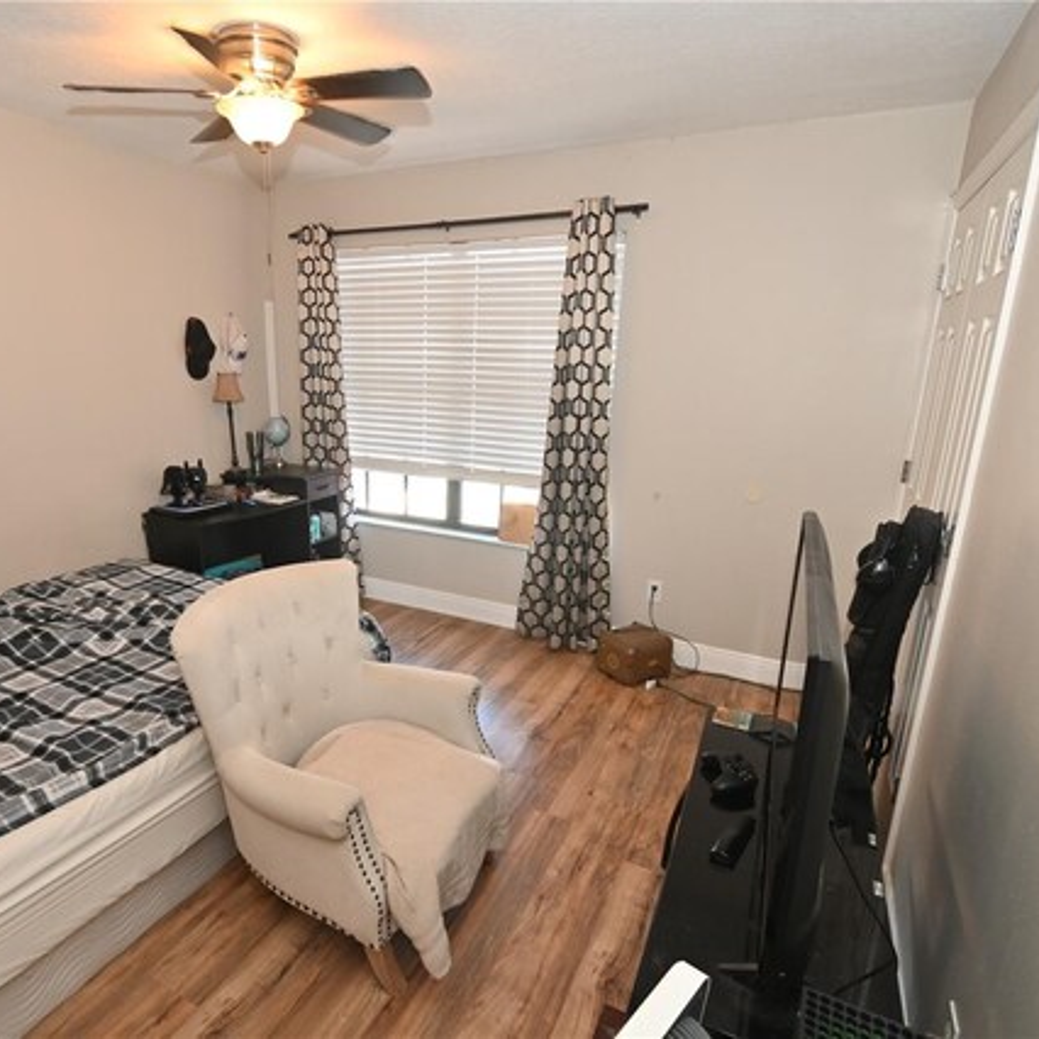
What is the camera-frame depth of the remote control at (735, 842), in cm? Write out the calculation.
Opposite edges: (750, 815), (718, 867)
Real size parallel to the image plane ≈ 13.3 cm
Apparent size = √((750 − 718)² + (867 − 815)²) = 61 px
Focal length ≈ 660 px
Depth = focal length × real size / apparent size = 660 × 13.3 / 61 = 143.9 cm
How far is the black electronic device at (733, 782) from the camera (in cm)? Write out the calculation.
Opposite edges: (733, 754), (733, 810)
Real size parallel to the image plane ≈ 14.0 cm
Apparent size = 810 − 754 = 56 px
Depth = focal length × real size / apparent size = 660 × 14.0 / 56 = 165.0 cm
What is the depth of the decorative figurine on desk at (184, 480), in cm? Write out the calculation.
Opposite edges: (161, 482), (208, 482)
Real size parallel to the image plane ≈ 25.8 cm
Apparent size = 208 − 161 = 47 px
Depth = focal length × real size / apparent size = 660 × 25.8 / 47 = 362.3 cm
